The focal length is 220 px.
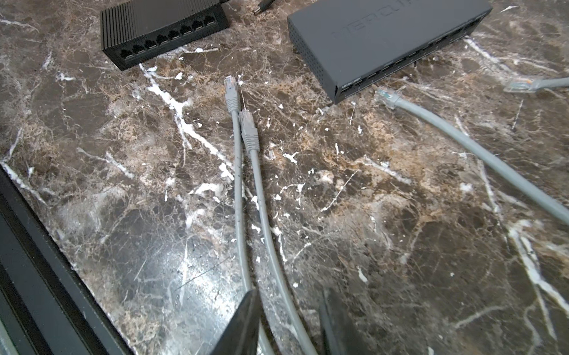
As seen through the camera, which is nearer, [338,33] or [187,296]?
[187,296]

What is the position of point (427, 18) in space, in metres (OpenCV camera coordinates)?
(0.131, -0.136, 0.193)

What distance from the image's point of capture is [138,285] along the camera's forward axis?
7.03 inches

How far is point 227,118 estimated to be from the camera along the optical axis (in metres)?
0.220

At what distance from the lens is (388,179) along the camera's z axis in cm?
17.5

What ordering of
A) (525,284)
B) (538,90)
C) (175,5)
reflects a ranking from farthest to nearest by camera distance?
(175,5), (538,90), (525,284)

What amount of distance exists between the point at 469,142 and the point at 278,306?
178 mm

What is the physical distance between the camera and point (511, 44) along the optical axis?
0.200 meters

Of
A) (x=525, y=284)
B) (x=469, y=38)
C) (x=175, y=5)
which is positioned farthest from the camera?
(x=175, y=5)

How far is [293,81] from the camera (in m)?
0.223

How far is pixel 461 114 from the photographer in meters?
0.185

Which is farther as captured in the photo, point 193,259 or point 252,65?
point 252,65

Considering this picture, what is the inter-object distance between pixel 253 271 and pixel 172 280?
2.65 inches

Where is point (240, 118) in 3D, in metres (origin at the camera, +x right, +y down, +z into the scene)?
(-0.041, -0.052, 0.205)

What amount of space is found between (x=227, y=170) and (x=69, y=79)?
0.251m

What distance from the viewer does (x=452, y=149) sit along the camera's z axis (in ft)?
0.577

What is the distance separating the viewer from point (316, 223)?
0.567 feet

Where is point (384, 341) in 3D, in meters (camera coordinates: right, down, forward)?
(0.067, 0.102, 0.141)

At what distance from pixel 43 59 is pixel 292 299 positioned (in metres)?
0.423

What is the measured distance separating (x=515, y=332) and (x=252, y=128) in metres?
0.231

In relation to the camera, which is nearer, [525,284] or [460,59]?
[525,284]

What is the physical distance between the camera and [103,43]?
0.245 m

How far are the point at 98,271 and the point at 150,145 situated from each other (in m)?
0.114
